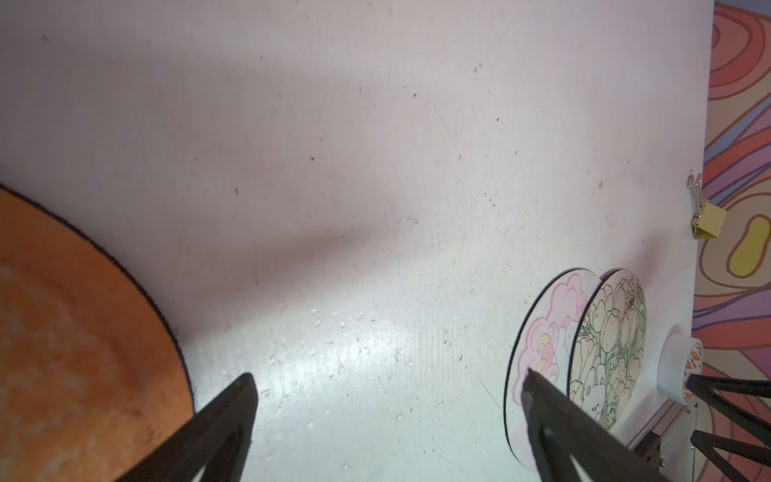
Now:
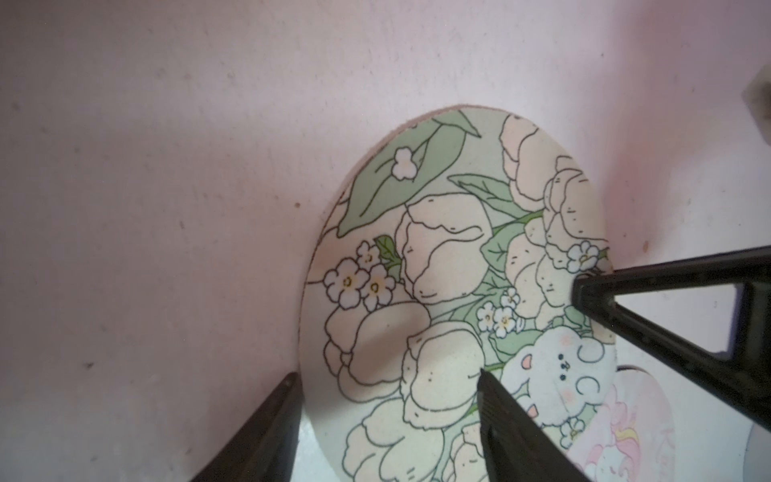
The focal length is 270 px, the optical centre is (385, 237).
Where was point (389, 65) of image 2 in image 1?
[468, 26]
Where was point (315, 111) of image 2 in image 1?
[430, 44]
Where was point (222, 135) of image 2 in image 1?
[387, 46]
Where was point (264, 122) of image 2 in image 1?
[406, 44]
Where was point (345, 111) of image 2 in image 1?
[444, 47]
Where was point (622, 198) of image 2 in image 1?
[587, 147]
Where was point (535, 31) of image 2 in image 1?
[544, 24]
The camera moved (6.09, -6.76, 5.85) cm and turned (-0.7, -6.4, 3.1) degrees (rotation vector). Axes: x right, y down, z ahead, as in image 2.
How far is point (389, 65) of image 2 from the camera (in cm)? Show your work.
Match in image 1: (468, 26)
Lens distortion: small, but non-square pixels can throw off triangulation
Depth by eye ≈ 10.0 cm
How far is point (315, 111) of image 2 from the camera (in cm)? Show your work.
Match in image 1: (430, 44)
Lens distortion: small, but non-square pixels can throw off triangulation
Depth by eye ≈ 9.1 cm
